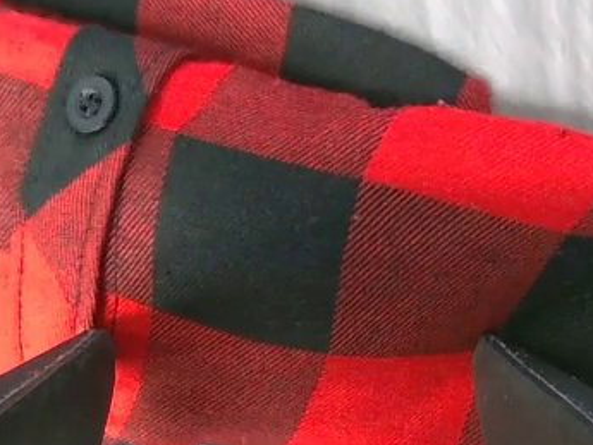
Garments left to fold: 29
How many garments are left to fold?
29 garments.
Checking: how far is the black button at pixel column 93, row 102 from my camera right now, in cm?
14.2
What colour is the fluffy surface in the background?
The fluffy surface is white.
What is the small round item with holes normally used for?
It is a button, normally used to fasten clothing.
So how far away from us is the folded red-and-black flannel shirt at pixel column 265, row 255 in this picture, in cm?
13.5
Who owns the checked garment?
I can't tell from the photo who owns it.
